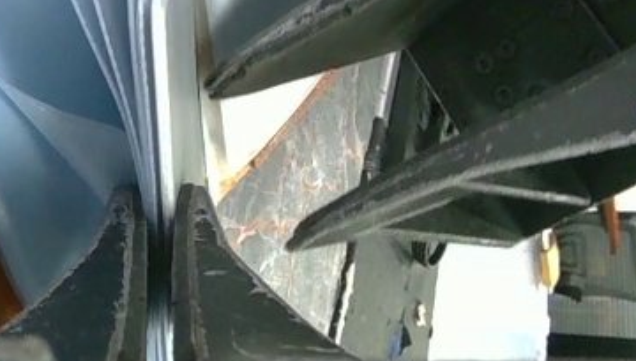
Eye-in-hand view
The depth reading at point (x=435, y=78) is 23 centimetres.
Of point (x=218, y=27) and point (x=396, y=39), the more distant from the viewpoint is point (x=396, y=39).
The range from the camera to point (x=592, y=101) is 17 centimetres.
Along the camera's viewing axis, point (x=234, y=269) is 10 centimetres out.
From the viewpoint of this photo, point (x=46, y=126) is 12 centimetres away.
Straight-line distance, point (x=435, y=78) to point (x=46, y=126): 13 centimetres.
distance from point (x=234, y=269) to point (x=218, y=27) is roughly 9 centimetres
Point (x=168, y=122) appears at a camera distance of 12 centimetres.
